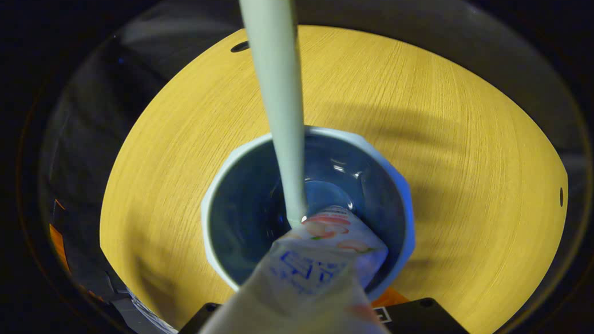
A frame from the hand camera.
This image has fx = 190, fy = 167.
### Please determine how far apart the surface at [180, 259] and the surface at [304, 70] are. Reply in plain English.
Taking depth into account, the surface at [180, 259] and the surface at [304, 70] are 32.3 centimeters apart.

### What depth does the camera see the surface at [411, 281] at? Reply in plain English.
Looking through the camera, the surface at [411, 281] is about 11.8 centimeters away.

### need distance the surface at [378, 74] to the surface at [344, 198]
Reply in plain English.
A straight line from the surface at [378, 74] to the surface at [344, 198] would be 20.2 centimeters long.

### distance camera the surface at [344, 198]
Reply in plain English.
Relative to the camera, the surface at [344, 198] sits at a depth of 14.4 centimeters.

